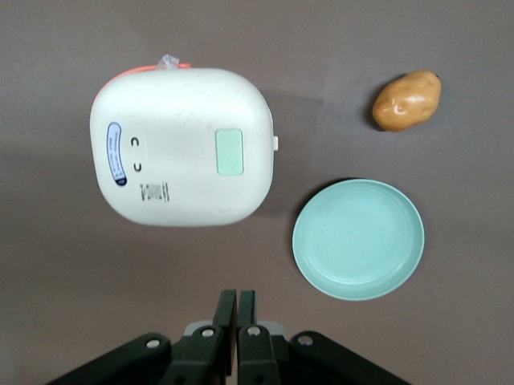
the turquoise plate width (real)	7.7 inches
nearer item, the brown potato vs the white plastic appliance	The white plastic appliance
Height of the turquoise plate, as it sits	0.7 inches
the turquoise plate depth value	19.2 inches
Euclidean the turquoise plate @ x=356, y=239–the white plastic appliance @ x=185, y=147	12.5 inches
